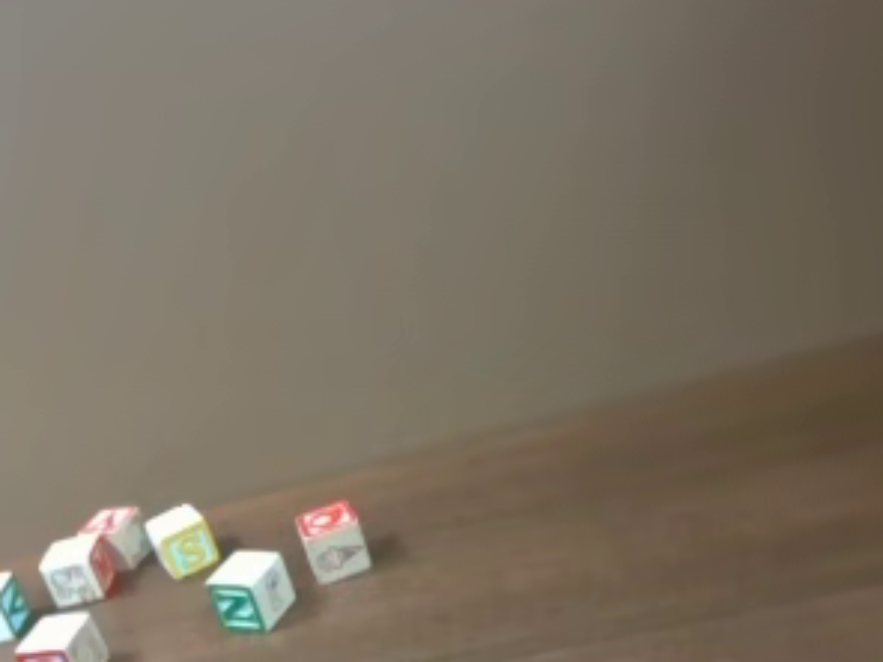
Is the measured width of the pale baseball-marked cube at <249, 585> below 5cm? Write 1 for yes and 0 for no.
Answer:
1
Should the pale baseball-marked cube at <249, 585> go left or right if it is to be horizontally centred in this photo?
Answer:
right
